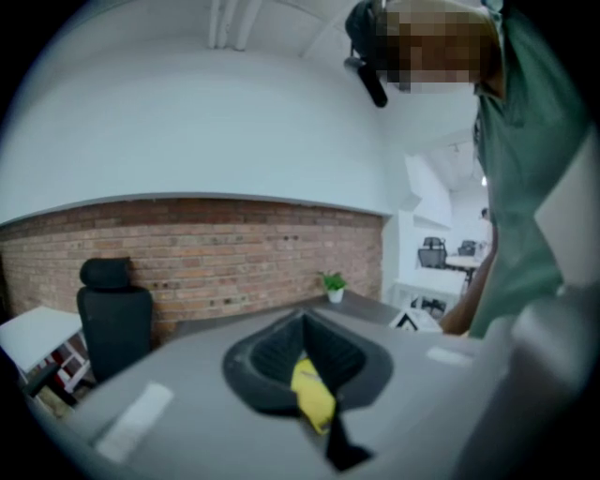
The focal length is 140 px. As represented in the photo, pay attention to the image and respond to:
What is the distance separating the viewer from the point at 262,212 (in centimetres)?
81.1

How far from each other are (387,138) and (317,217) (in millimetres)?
1341

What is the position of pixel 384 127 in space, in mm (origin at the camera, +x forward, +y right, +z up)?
(1236, 985, 1328)

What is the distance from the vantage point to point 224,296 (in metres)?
0.706

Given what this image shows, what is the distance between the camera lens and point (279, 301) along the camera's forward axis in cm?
85.7

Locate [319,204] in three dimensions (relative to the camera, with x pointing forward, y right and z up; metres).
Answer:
(0.897, 0.122, 0.233)

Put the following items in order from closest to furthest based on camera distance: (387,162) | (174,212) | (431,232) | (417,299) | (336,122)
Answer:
1. (174,212)
2. (336,122)
3. (387,162)
4. (417,299)
5. (431,232)

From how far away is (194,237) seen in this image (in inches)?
25.22

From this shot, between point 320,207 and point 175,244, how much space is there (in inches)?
36.49

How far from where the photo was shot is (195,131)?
49.9cm

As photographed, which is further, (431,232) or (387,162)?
(431,232)

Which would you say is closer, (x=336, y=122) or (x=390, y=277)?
(x=336, y=122)

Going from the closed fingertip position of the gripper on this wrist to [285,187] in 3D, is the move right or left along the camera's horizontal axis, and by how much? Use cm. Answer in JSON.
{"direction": "left", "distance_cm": 8.8}

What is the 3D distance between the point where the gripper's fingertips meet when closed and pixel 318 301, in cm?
87.6

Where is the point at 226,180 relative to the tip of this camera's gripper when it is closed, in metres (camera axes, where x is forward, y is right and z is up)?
(0.481, -0.356, 0.337)

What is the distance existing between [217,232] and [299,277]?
1.871ft

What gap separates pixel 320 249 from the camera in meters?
1.005

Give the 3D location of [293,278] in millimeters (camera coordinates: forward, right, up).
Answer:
(905, -43, -252)

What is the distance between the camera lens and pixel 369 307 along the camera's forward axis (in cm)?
77.6

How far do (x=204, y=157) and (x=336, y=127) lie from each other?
37.99 inches

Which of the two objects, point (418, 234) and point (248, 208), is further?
point (418, 234)

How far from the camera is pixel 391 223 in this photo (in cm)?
128.7

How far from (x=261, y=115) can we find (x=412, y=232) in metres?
1.794

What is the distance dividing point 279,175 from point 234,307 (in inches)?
30.75

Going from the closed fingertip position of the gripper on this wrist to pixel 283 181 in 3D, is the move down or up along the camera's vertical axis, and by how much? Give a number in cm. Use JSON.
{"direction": "up", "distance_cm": 37.3}

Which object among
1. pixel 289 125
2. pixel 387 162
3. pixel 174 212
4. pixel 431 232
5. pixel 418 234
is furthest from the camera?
pixel 431 232

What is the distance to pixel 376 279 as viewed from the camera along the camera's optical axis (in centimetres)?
133.8
